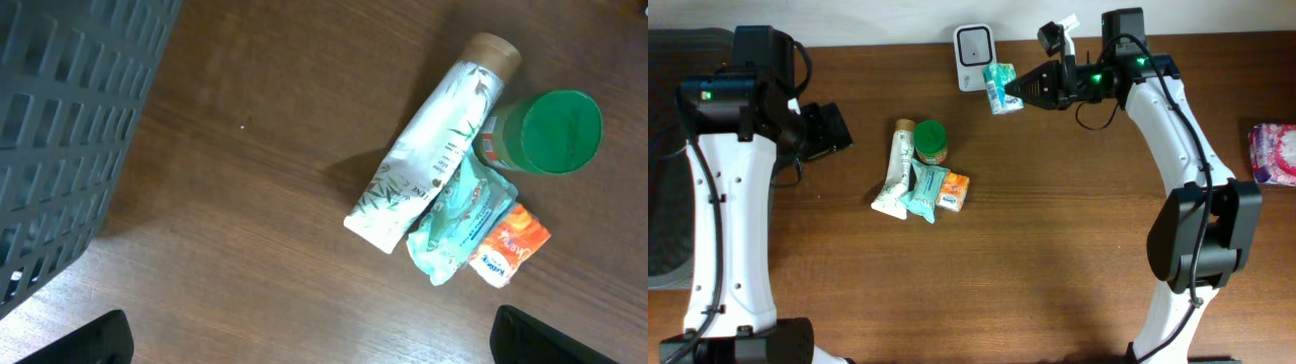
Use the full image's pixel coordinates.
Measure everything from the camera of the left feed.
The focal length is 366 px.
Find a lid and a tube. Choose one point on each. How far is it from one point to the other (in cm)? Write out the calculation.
Lid: pixel (560, 131), depth ≈ 28.0 cm
Tube: pixel (426, 159), depth ≈ 32.9 cm
Gap in the image plane ≈ 9.1 cm
Depth gap = 32.9 − 28.0 = 4.9 cm
Total distance = √(gap in the image plane² + depth gap²) = √(9.1² + 4.9²) = 10.3 cm
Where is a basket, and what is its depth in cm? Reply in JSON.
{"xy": [45, 131], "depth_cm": 18.9}
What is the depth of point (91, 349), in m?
0.08
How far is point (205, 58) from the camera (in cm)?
34.2
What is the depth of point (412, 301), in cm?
38.7
